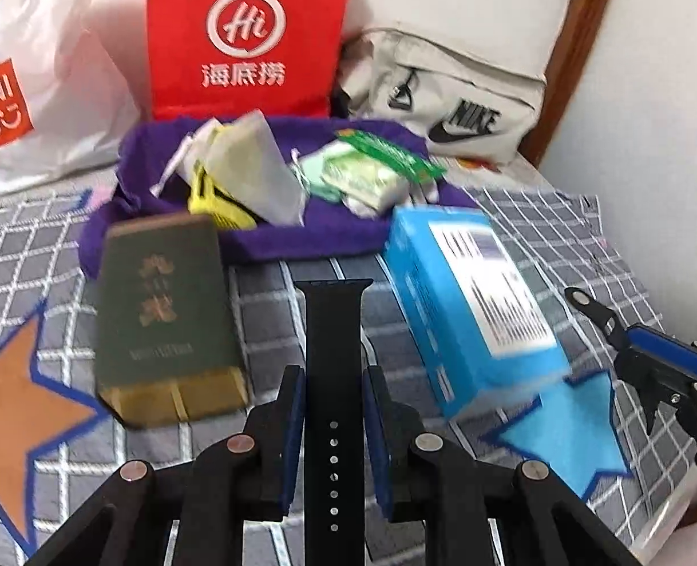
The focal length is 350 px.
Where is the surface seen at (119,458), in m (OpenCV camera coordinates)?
(-0.132, 0.103, 0.154)

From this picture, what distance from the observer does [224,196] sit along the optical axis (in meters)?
0.25

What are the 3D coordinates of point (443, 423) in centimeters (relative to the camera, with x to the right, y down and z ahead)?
(6.4, 9.4, 21.7)

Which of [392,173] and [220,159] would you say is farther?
[392,173]

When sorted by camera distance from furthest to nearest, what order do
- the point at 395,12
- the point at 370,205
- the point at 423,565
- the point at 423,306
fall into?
1. the point at 395,12
2. the point at 370,205
3. the point at 423,306
4. the point at 423,565

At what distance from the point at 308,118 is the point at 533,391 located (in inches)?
14.96

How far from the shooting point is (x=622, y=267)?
1.348 ft

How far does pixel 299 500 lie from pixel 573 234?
49.2 cm

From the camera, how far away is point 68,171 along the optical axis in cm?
28.9

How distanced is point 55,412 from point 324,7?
453mm

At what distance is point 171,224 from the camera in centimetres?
20.3

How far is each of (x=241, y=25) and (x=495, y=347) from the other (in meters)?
0.39

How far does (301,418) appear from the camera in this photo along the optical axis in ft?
0.33

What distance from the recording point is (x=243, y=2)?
27.5 centimetres

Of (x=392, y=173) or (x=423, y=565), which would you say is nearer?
(x=423, y=565)

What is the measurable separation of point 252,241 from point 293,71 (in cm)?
24.5

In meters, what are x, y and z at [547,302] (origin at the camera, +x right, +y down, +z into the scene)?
(0.197, 0.019, 0.308)

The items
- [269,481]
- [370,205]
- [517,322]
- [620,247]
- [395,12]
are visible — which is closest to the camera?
[269,481]

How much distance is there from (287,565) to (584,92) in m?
0.84

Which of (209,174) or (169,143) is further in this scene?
(169,143)

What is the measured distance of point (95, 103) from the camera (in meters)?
0.27

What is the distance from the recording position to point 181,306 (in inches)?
6.51

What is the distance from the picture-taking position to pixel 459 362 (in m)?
0.20
